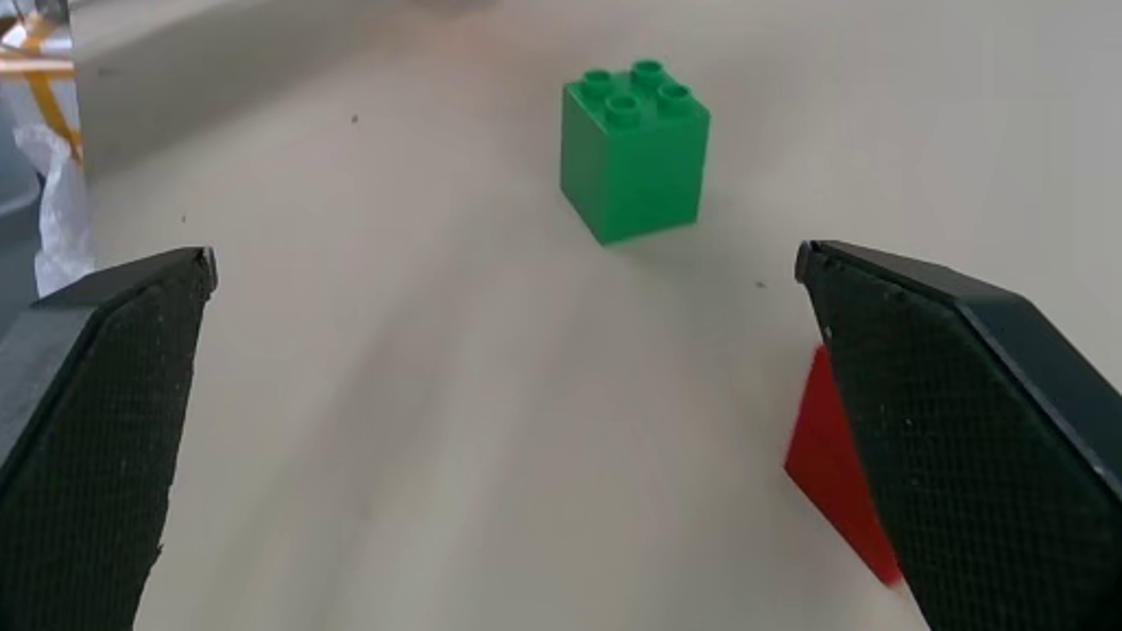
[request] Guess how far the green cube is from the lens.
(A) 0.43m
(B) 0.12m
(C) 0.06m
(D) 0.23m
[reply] (D) 0.23m
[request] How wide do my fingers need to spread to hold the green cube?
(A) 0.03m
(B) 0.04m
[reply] (B) 0.04m
